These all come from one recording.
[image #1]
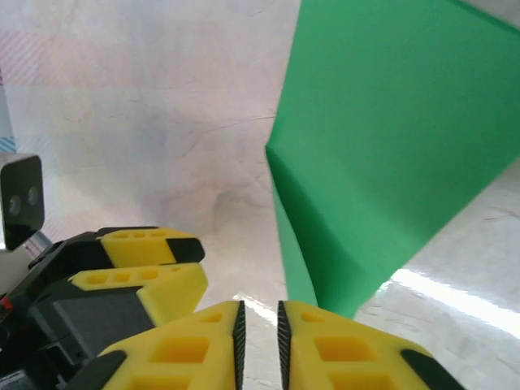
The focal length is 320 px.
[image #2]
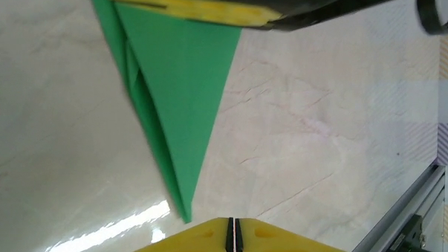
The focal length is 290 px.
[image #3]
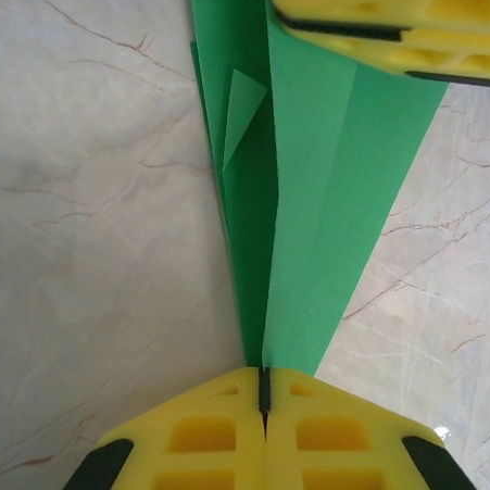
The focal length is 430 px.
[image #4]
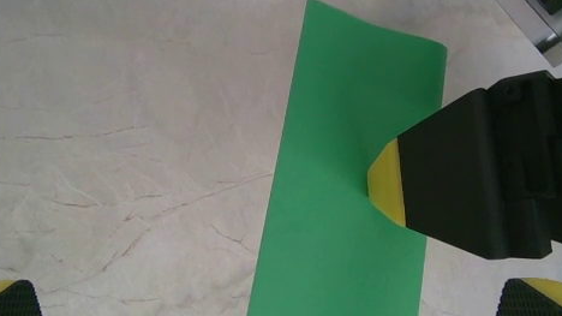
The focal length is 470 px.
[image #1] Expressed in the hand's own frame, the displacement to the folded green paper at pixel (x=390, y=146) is 6 cm to the right, 3 cm up and 6 cm forward.
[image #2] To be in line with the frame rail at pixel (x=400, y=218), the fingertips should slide 23 cm to the right.
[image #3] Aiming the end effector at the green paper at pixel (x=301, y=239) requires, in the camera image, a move up.
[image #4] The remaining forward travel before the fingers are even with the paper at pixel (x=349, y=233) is 12 cm.
